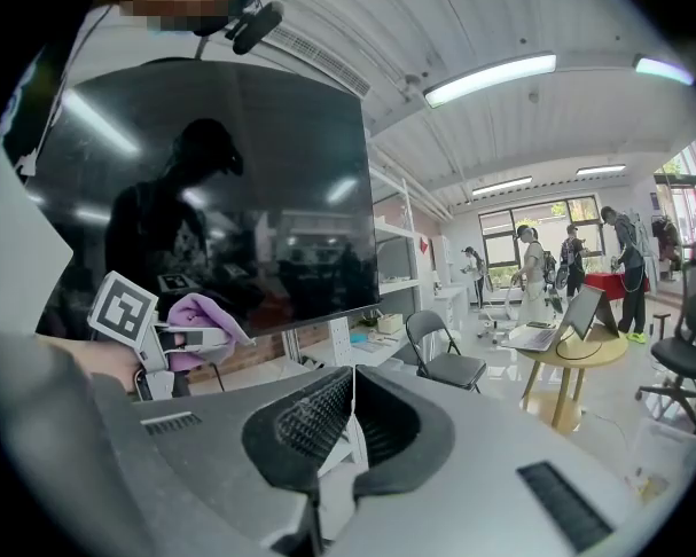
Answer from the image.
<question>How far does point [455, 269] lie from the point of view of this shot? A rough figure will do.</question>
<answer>4841 millimetres</answer>
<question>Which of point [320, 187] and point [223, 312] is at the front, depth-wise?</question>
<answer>point [223, 312]</answer>
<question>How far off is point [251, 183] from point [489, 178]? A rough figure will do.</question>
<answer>4772 millimetres</answer>
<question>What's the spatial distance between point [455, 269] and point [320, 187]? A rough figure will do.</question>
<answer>5606 millimetres</answer>
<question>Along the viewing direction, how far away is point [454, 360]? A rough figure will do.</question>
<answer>1185 millimetres</answer>
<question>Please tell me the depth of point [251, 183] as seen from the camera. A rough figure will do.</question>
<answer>306 millimetres</answer>
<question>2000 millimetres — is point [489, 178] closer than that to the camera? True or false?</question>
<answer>false</answer>
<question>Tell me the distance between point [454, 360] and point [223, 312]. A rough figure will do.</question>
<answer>1552 millimetres</answer>
